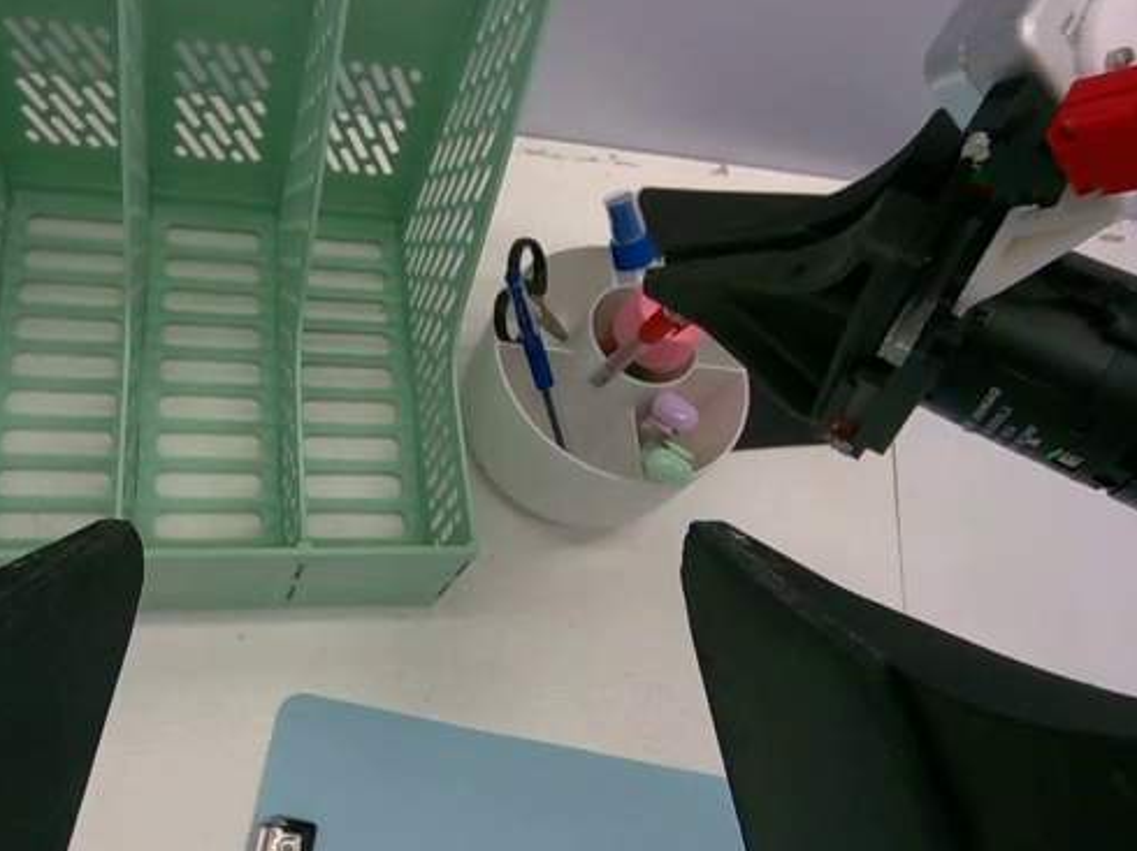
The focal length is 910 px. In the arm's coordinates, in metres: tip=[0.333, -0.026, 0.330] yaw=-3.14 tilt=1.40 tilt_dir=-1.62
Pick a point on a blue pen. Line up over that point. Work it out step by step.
Blue pen: at (523, 284)
Spot straight below the gripper: (254, 797)
Gap right in the image ≈ 0.100 m
Gap up in the image ≈ 0.226 m
Image right, in the arm's axes = (cos(yaw), sin(yaw)) = (cos(-3.14), sin(-3.14)) = (-1.000, -0.002)
Image up, in the arm's axes = (-sin(yaw), cos(yaw)) = (0.002, -1.000)
Move = gap right × image right + gap up × image up = 0.100 × (-1.000, -0.002) + 0.226 × (0.002, -1.000) = (-0.100, -0.226) m
Goal = tip + move = (0.333, -0.026) + (-0.100, -0.226) = (0.233, -0.252) m
Length of the move = √((-0.100)² + (-0.226)²) = 0.247 m
Lined up already (within 0.02 m)? 0.247 ≥ 0.02, so no
